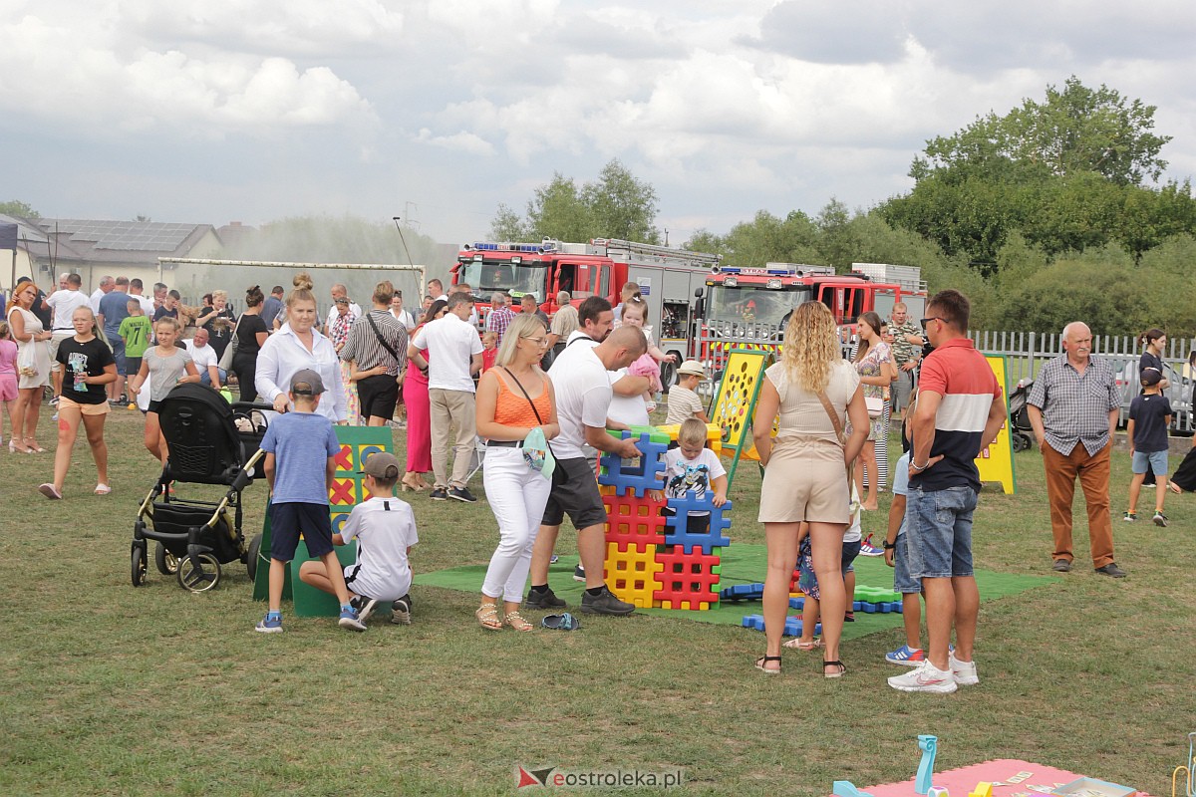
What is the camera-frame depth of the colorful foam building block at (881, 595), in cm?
835.2
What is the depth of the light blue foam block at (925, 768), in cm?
403.1
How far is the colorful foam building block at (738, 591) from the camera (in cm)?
844.5
